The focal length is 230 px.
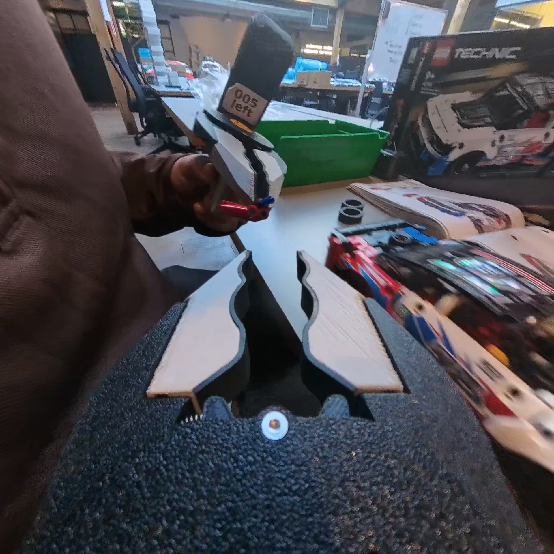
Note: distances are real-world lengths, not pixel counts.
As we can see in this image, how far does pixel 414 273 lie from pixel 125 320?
0.754ft

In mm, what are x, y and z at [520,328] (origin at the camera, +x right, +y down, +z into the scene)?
(137, 29, 131)

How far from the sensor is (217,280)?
4.20 inches

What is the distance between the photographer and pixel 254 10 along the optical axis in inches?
183.48

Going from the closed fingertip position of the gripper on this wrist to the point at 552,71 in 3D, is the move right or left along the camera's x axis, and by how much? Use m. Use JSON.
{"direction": "right", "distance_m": 0.421}

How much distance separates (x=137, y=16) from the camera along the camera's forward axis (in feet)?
13.10

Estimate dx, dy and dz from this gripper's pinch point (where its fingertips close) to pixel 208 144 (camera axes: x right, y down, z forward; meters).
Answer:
(-0.054, -0.092, 0.033)

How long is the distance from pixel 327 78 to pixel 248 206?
336.3 centimetres

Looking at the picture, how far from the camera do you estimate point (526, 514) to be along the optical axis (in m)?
0.14

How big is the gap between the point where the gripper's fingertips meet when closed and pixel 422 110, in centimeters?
63.7

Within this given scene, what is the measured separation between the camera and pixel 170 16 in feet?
15.46

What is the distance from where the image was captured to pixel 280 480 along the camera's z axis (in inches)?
1.72

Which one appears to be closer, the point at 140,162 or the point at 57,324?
the point at 57,324

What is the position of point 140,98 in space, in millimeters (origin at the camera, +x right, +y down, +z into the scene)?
(-1442, -1887, 2453)

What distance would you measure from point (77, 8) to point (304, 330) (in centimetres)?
799.6

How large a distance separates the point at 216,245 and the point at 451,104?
136.0 cm

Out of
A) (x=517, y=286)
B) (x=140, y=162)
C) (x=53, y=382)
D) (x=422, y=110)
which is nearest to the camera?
(x=53, y=382)

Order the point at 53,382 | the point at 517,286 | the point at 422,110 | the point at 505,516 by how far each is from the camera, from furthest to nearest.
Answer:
the point at 422,110 → the point at 517,286 → the point at 53,382 → the point at 505,516

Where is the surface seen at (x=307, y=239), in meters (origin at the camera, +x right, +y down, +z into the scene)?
(0.048, -0.059, 0.366)

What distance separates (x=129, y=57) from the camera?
4075 millimetres

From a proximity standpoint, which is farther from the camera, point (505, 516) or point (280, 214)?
point (280, 214)

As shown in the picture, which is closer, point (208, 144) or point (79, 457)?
point (79, 457)

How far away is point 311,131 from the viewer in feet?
2.17

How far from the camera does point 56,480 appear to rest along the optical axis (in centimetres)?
4.7

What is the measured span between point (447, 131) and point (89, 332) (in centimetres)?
70.4

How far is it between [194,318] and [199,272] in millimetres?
328

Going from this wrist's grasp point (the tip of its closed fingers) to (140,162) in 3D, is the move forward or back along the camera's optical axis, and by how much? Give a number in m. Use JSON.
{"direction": "forward", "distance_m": 0.141}
